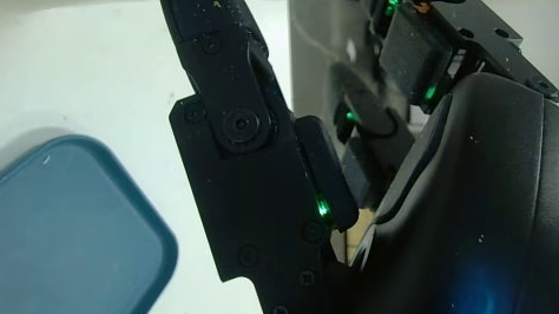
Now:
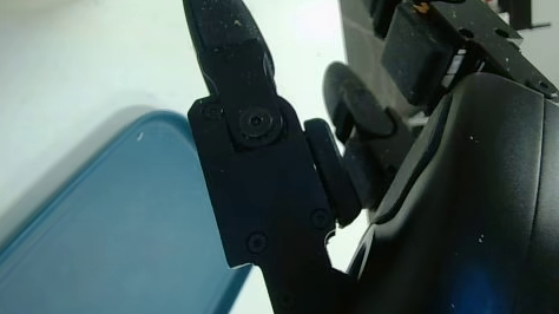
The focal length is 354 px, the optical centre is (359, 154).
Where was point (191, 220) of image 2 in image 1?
[95, 247]
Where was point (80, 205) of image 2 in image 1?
out of view
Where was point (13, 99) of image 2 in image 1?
out of view
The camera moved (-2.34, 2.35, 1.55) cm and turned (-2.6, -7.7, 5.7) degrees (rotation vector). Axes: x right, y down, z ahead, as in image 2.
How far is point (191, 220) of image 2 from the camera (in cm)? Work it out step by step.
In image 1: (95, 247)
Lens distortion: small
With the camera's turn undone = (95, 247) rotated by (2.6, 7.7, -5.7) degrees = (174, 244)
Shift in y = 244 − 220 = 24 px
Pixels from centre = 244 − 154 = 90 px
Depth = (focal length × move down − pixels from centre × move ahead) ÷ shift = (354 × 2.35 − 90 × 1.55) ÷ 24 = (831.9 − 139.5) ÷ 24 = 692.4 ÷ 24 = 28.8 cm
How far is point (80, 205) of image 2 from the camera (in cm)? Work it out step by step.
In image 1: out of view, so can't triangulate
Depth by eye ≈ 20.8 cm
